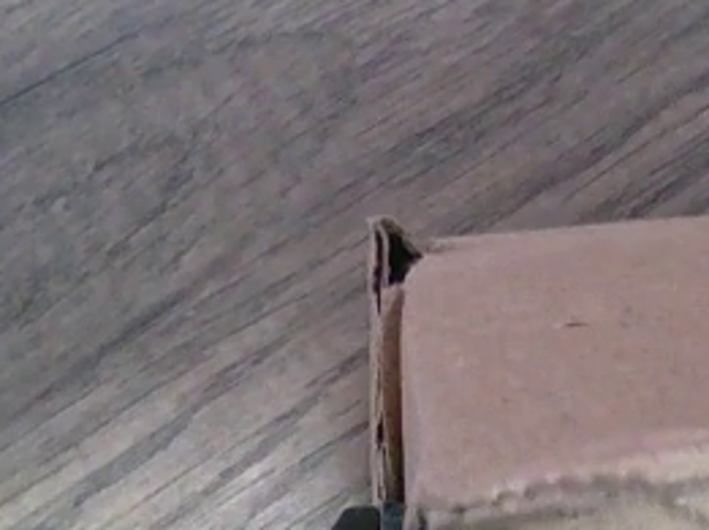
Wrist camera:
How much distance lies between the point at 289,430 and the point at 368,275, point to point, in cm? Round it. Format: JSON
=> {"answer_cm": 3}
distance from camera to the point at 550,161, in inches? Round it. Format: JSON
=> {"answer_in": 8}
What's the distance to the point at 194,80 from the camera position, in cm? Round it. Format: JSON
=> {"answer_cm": 20}
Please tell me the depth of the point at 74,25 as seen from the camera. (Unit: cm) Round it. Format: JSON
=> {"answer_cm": 20}
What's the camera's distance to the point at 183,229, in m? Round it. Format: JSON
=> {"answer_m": 0.20}
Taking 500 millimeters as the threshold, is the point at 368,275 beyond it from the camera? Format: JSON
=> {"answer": false}
